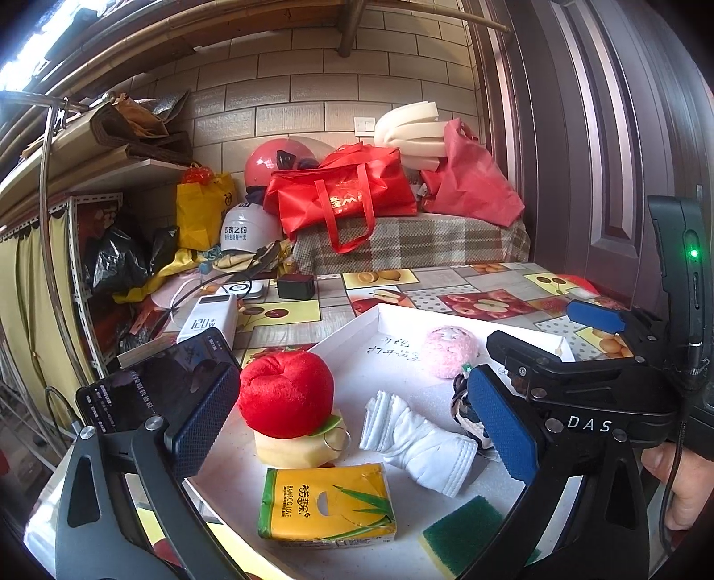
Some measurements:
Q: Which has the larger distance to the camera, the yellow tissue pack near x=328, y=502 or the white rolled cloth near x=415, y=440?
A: white rolled cloth
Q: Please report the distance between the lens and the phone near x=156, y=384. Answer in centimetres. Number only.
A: 17.6
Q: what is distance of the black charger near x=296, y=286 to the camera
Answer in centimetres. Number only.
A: 50.7
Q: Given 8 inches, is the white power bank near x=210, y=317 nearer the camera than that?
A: no
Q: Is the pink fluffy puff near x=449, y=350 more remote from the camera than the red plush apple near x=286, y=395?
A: yes
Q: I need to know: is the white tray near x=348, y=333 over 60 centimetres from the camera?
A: no
